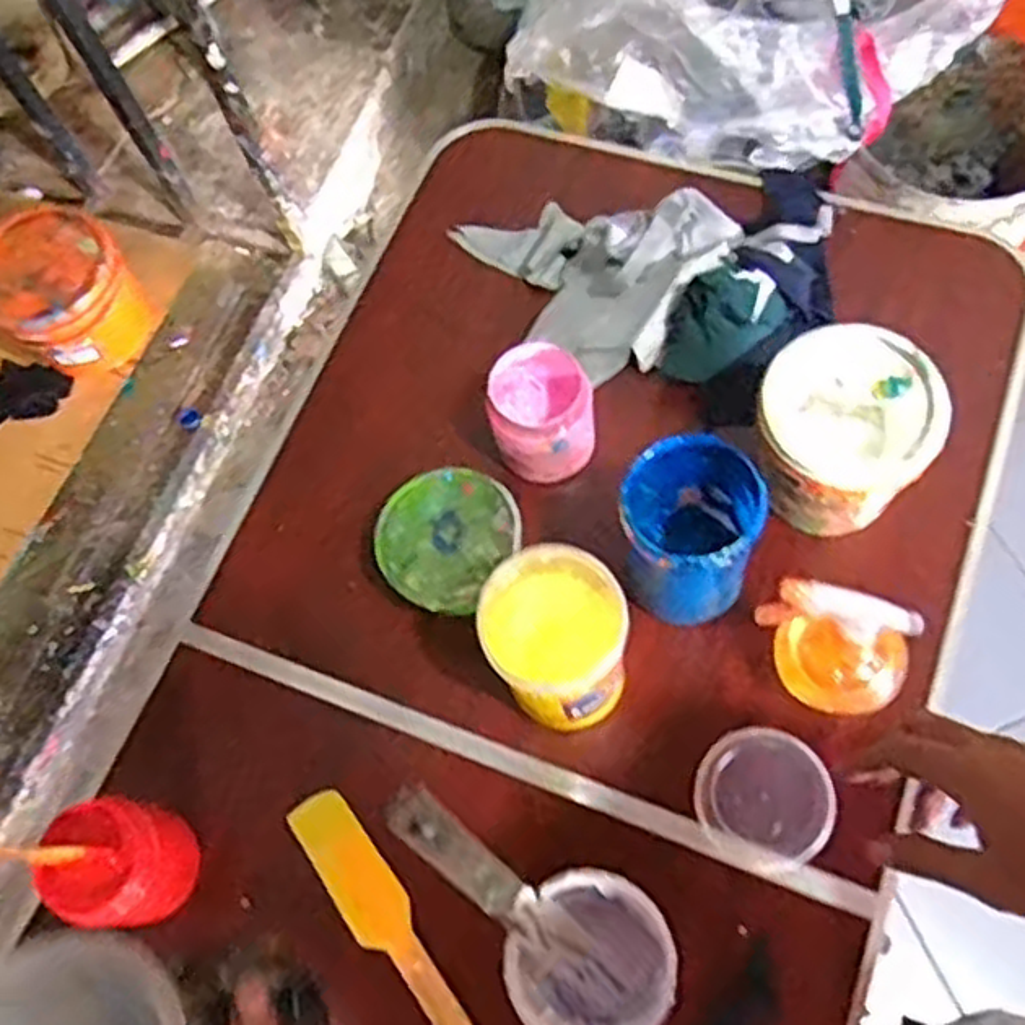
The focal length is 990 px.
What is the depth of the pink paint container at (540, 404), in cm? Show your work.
Endpoints: (540, 341), (540, 484)
Physical size: about 12.2 cm
Size in pixels = 484 - 341 = 143 px
Depth = focal length * physical size / size in pixels = 990 * 12.2 / 143 = 84.5 cm
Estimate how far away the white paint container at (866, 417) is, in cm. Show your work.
Endpoints: (851, 323), (851, 534)
Physical size: about 16.2 cm
Size in pixels = 534 - 323 = 211 px
Depth = focal length * physical size / size in pixels = 990 * 16.2 / 211 = 76.0 cm
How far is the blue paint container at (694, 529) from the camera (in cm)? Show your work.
Endpoints: (693, 432), (693, 626)
Physical size: about 14.4 cm
Size in pixels = 626 - 432 = 194 px
Depth = focal length * physical size / size in pixels = 990 * 14.4 / 194 = 73.5 cm
